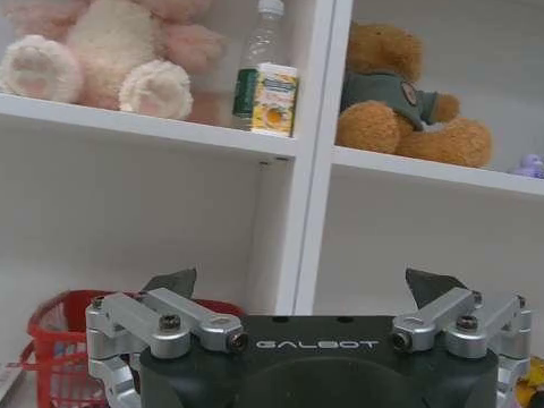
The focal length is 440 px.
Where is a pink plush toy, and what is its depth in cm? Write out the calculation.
Pixel: (120, 48)
Edge pixels: (10, 3), (219, 35)
Size in pixels = √((219 − 10)² + (35 − 3)²) = 211 px
Real size ≈ 23.5 cm
Depth = focal length × real size / size in pixels = 440 × 23.5 / 211 = 49.0 cm
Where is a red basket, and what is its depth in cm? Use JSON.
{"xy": [70, 398], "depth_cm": 46.4}
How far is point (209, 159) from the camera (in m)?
0.66
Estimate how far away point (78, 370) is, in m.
0.46
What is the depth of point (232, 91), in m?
0.65
